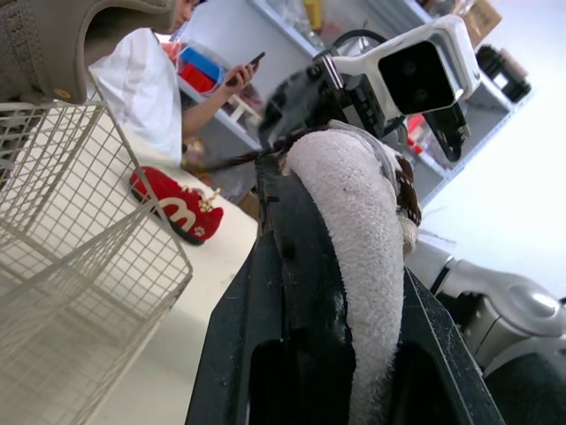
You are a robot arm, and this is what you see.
(1) Range to point x=516, y=360?
Solution: 0.251 metres
(2) Camera-to-point x=236, y=77 range?
Solution: 1.097 metres
(3) How far off is point x=88, y=381 from point x=528, y=364?
Solution: 0.342 metres
(4) Please tell me the depth of point x=88, y=381 as seen from the camera.
Solution: 0.291 metres
(5) How far away from the viewer does point x=267, y=260 sit?
Solution: 0.069 metres
